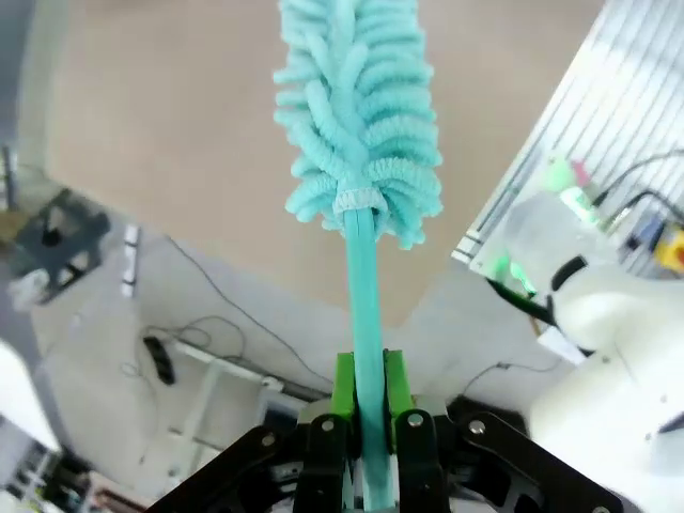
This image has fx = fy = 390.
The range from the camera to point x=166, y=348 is 1.93 m.
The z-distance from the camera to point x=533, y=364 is 1.75 m.
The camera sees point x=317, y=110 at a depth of 0.11 m.
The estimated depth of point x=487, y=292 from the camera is 1.56 m.
